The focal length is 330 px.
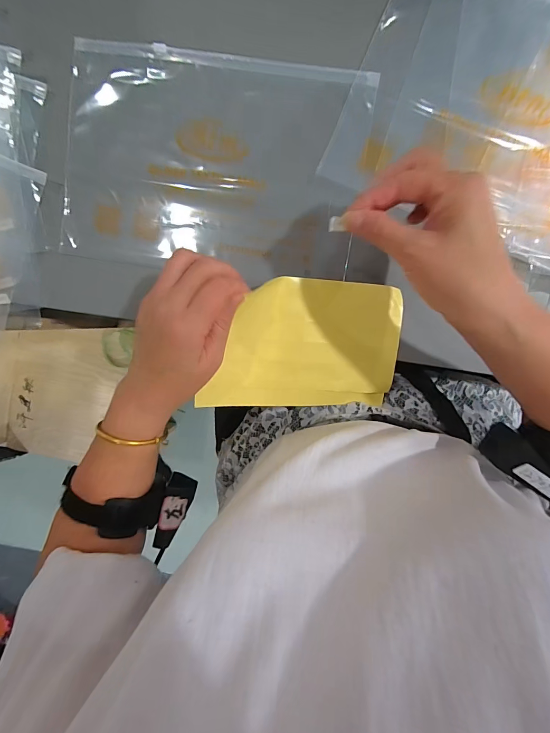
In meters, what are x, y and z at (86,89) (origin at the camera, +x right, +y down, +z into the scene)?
(-0.185, -0.272, 0.326)

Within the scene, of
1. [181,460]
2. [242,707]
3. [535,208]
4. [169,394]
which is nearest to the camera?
[242,707]

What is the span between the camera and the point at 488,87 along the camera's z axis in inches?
11.83

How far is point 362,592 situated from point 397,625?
2.2 centimetres

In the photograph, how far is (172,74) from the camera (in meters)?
0.31

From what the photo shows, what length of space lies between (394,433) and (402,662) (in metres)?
0.17

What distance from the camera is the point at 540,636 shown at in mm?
140

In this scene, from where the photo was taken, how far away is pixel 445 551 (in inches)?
7.28

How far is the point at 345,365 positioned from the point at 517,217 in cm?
21.1

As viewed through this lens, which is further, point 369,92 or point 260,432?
point 260,432

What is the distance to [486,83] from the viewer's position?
30.1cm

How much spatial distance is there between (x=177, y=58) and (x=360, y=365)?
342mm

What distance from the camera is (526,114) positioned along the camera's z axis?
299 mm

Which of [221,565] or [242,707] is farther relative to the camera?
[221,565]

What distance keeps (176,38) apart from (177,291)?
0.32 metres

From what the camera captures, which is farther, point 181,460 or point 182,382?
point 181,460

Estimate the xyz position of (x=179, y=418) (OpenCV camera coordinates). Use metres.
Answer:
(-0.317, 0.172, 1.097)

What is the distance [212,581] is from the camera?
186mm

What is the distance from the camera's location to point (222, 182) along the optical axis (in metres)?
0.33

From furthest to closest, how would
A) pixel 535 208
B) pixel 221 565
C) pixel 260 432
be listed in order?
pixel 260 432, pixel 535 208, pixel 221 565

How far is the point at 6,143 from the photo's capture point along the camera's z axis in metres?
0.32

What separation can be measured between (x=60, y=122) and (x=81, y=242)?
0.11 m

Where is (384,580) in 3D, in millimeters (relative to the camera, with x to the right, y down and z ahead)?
(59, 115, 178)
